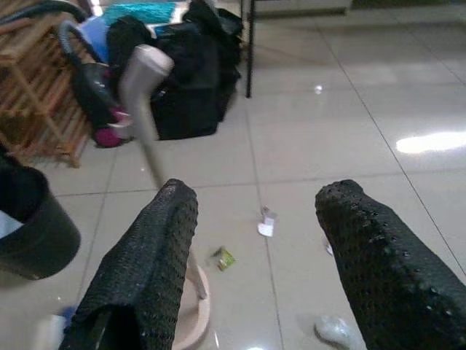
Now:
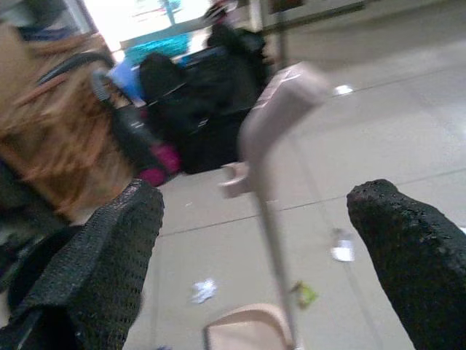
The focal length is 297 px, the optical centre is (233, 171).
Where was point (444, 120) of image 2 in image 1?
[382, 130]
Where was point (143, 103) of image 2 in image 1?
[108, 63]
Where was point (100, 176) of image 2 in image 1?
[54, 127]
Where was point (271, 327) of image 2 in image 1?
[191, 282]
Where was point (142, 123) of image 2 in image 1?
[104, 83]
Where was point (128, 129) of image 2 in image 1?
[89, 86]
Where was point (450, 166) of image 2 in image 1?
[375, 170]
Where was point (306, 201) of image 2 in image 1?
[246, 181]
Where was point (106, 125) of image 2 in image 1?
[66, 78]
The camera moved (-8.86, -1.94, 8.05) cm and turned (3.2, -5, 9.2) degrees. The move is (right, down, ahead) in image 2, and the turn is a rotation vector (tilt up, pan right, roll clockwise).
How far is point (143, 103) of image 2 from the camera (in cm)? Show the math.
Same point in image 1: (108, 63)
Lens distortion: small
With the camera's turn undone = (108, 63) rotated by (-3.2, 5, -9.2) degrees = (126, 103)
Disparity in x = 126 - 143 = -17 px
Pixels from centre = 126 - 233 = -107 px
Depth = (focal length * move right - pixels from centre * move ahead) / disparity = (297 * (-8.86) - (-107) * 8.05) / (-17) = (-2631.42 - (-861.35)) / (-17) = -1770.07 / (-17) = 104.1 cm
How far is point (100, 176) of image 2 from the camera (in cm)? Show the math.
Same point in image 1: (54, 127)
Lens distortion: small
With the camera's turn undone = (54, 127) rotated by (-3.2, 5, -9.2) degrees = (85, 171)
Disparity in x = 85 - 100 = -15 px
Pixels from centre = 85 - 233 = -148 px
Depth = (focal length * move right - pixels from centre * move ahead) / disparity = (297 * (-8.86) - (-148) * 8.05) / (-15) = (-2631.42 - (-1191.4)) / (-15) = -1440.02 / (-15) = 96.0 cm
